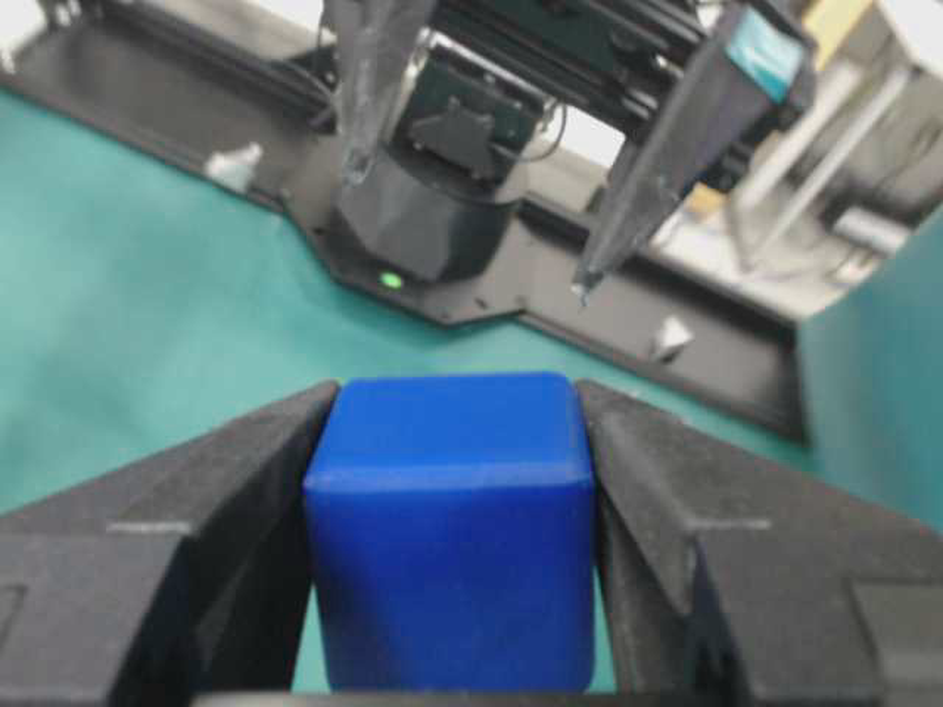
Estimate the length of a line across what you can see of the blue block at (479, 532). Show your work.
Real span ≈ 3.7 cm
Opposite edges: (308, 532), (593, 532)
Span in pixels = 593 - 308 = 285 px
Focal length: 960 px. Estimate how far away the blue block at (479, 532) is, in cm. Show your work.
Distance from the camera = focal length × real span / span in pixels = 960 × 3.7 / 285 = 12.5 cm
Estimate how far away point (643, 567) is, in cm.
12.4
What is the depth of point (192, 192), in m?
0.638
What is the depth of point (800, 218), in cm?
161.3
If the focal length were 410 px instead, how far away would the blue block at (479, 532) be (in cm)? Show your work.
Distance from the camera = focal length × real span / span in pixels = 410 × 3.7 / 285 = 5.3 cm
